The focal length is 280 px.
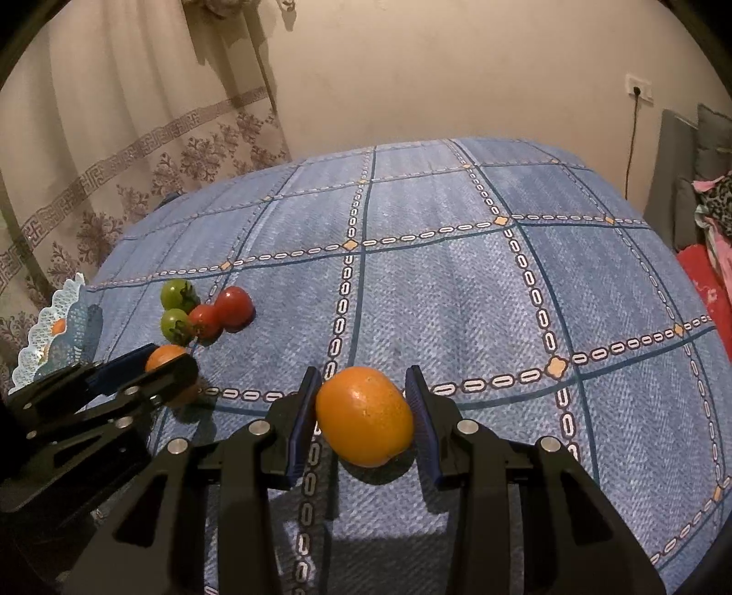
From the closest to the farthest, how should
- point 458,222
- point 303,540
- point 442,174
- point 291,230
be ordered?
point 303,540, point 458,222, point 291,230, point 442,174

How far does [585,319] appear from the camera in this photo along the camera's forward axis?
132 mm

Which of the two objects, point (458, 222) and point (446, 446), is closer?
point (446, 446)

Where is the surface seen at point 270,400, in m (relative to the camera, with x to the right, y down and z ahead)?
(-0.054, 0.057, 0.151)

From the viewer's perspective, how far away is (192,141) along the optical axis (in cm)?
55.8

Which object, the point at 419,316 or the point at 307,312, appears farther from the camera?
the point at 307,312

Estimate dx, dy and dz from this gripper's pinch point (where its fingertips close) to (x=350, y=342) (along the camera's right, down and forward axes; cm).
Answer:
(-0.9, -1.3, 4.0)

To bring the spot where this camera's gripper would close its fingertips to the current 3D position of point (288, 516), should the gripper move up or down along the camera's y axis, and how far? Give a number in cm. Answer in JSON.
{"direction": "down", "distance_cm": 6.7}

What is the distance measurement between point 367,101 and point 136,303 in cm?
97.3

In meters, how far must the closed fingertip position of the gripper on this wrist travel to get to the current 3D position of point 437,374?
0.040

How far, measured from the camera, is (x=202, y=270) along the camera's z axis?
258mm

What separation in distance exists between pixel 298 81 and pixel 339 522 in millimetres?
1172

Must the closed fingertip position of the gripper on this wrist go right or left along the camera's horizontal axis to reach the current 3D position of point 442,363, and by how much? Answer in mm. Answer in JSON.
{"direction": "right", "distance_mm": 41}

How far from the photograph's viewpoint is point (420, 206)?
25.0 centimetres

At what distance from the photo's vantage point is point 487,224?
0.208m

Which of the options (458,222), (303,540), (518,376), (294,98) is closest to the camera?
(303,540)

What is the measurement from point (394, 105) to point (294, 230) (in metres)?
0.871

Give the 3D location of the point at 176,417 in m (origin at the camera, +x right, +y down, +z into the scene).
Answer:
(-0.127, 0.078, 0.149)

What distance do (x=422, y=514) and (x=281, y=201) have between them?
337 mm

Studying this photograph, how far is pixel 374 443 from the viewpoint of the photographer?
0.088m

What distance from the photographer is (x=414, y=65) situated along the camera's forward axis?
27.72 inches

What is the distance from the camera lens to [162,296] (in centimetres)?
20.3

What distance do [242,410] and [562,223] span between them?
28.1 centimetres

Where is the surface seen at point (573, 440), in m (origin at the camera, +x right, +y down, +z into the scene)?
(0.101, 0.066, 0.095)

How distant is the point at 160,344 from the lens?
19.7cm

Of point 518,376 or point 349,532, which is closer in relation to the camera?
point 349,532

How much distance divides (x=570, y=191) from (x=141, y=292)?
49.2 centimetres
